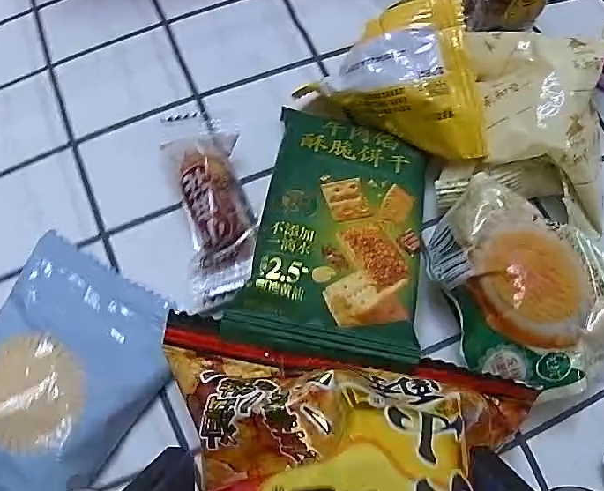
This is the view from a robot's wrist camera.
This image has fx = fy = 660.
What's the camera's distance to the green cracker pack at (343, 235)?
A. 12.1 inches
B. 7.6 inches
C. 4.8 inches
B
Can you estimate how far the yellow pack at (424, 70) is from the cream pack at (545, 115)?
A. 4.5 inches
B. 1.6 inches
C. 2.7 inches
B
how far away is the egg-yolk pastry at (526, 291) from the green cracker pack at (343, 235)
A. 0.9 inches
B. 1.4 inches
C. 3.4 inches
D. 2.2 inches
D
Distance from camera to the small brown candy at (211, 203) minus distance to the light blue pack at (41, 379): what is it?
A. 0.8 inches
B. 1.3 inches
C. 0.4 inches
B
